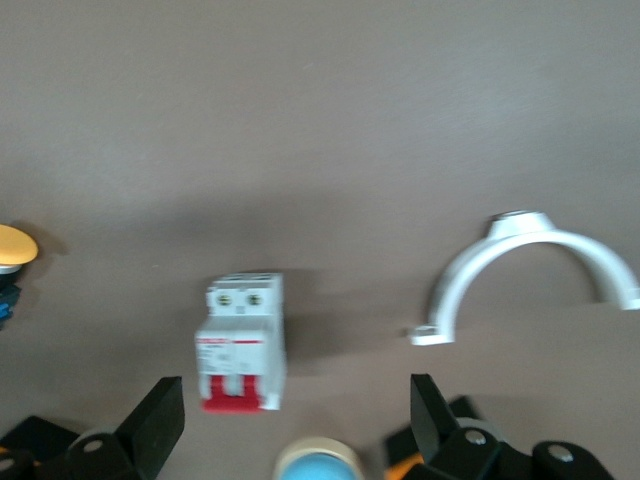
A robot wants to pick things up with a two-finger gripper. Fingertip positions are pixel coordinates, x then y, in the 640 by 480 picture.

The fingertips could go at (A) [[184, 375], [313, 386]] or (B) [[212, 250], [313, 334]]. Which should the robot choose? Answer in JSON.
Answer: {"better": "A", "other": "slips"}

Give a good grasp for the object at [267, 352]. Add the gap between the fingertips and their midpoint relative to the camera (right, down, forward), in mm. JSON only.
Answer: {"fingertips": [[194, 305], [298, 384]], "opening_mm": 78, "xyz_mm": [-45, 62, 230]}

